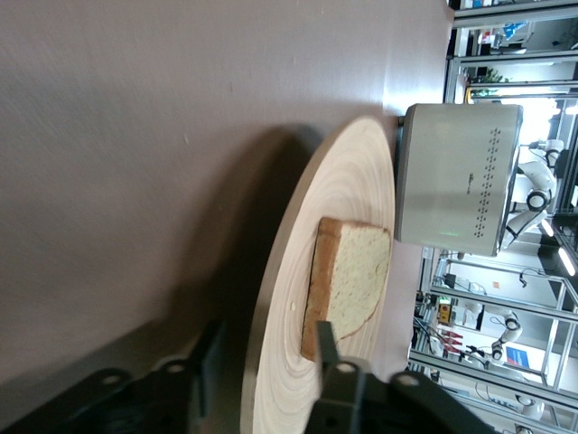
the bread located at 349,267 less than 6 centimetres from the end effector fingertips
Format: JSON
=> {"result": false}
